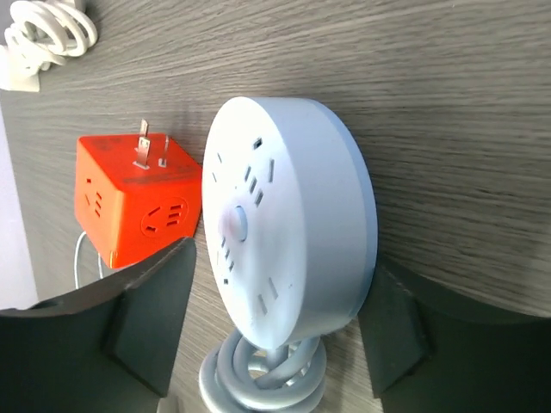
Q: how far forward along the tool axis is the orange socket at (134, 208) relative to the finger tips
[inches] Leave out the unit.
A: 1.3
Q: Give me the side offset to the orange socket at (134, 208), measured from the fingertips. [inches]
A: 2.9 left
